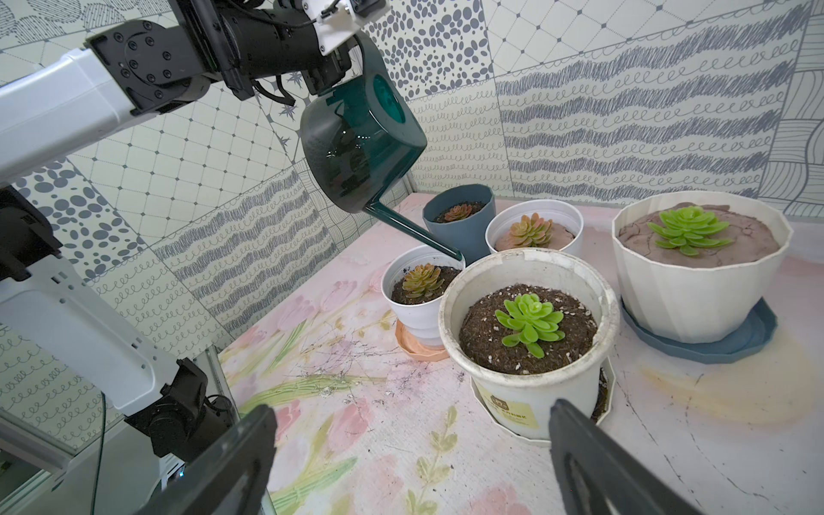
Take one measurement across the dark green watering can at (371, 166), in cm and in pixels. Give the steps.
Physical size ~ 16.0 cm
Opposite edges: (324, 192), (425, 137)
Size in the image = sqrt((425 - 324)**2 + (192 - 137)**2) = 115 px
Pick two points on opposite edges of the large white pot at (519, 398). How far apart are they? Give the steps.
Physical size ~ 15.1 cm
Opposite edges: (474, 379), (608, 283)
Size in the image = sqrt((608 - 474)**2 + (379 - 283)**2) = 165 px
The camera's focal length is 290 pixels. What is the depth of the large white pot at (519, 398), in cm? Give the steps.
Distance = focal length * physical size / size in the image = 290 * 15.1 / 165 = 26.5 cm
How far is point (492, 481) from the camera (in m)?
0.309
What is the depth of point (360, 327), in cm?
57.1
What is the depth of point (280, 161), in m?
0.745
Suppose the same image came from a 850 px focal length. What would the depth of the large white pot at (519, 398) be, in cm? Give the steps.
Distance = focal length * physical size / size in the image = 850 * 15.1 / 165 = 77.8 cm
